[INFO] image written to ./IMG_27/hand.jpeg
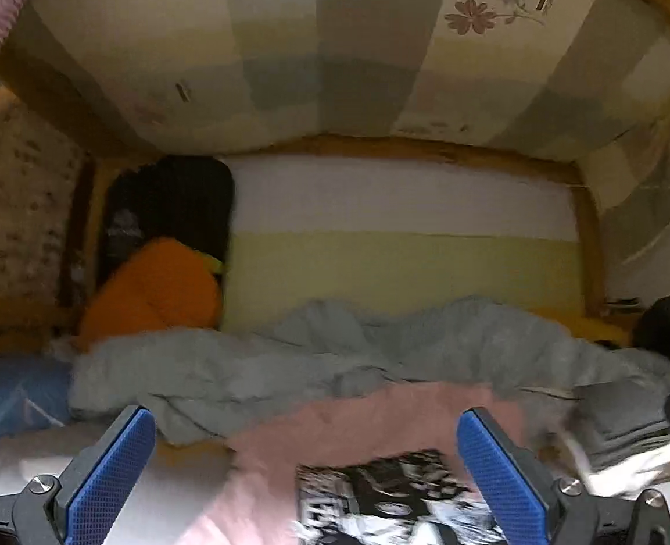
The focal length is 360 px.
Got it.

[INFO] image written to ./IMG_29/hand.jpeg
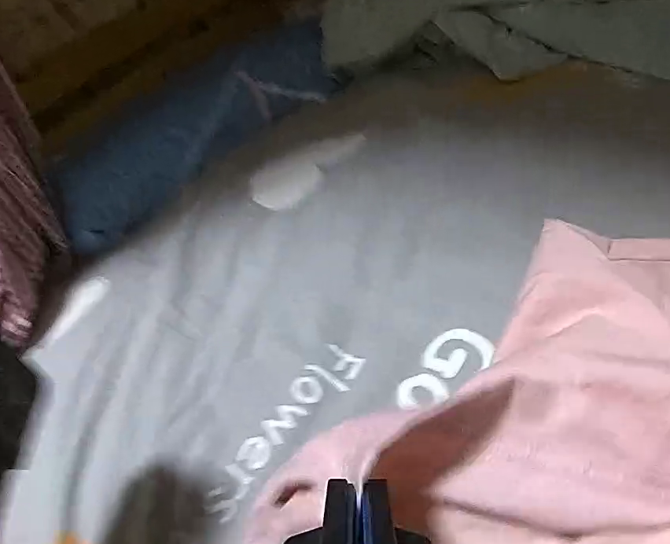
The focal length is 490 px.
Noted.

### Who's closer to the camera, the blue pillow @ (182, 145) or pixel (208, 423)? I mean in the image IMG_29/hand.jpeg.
pixel (208, 423)

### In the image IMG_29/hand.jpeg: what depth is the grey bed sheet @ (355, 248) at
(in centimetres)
30.1 cm

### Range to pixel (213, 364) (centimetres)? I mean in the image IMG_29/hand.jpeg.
26.0 cm

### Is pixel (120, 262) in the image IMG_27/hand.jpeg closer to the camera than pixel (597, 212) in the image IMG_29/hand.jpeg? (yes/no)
no

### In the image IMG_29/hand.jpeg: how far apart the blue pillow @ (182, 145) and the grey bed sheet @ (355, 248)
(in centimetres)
32.1 cm

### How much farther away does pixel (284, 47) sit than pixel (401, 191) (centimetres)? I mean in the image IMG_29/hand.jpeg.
29.4 cm

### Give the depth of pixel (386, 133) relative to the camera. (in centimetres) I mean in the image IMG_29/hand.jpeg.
43.9 cm

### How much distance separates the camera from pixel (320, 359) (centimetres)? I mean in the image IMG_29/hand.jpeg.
23.2 cm

